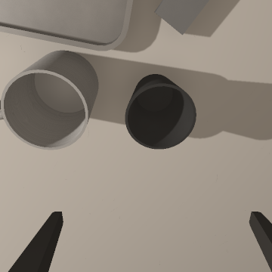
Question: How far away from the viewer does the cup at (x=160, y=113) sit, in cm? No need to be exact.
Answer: Approximately 39 cm

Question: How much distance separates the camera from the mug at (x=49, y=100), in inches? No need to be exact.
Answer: Approximately 15 in

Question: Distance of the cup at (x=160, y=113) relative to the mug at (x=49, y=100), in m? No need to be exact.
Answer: Approximately 0.16 m

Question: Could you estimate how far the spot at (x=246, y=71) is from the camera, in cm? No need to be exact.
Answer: Approximately 38 cm

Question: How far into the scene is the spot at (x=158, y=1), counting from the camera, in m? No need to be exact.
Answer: Approximately 0.33 m

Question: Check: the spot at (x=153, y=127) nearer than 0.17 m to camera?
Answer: No

